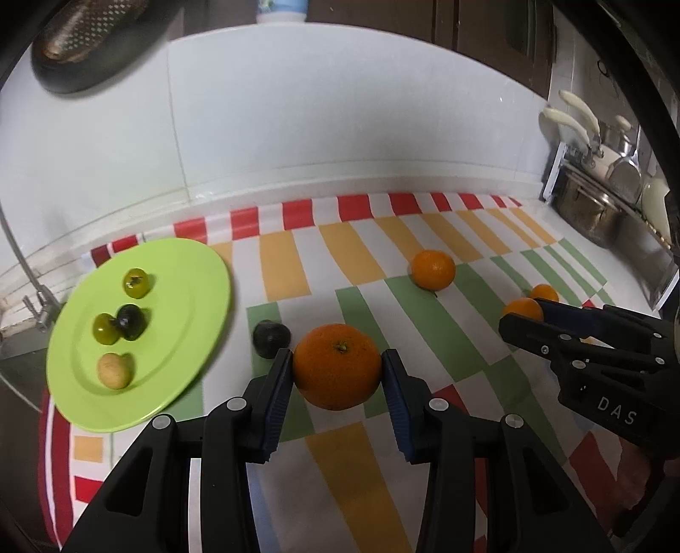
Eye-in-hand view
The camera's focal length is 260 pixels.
dist the point at [196, 133] to the point at [256, 363]? (in millimeters) About 250 mm.
What is the distance between the point at [249, 288] and the point at [379, 158], measured point to point? (in millimeters) About 245 mm.
Estimate depth: the point at [256, 363]. (in millimeters) About 176 mm.
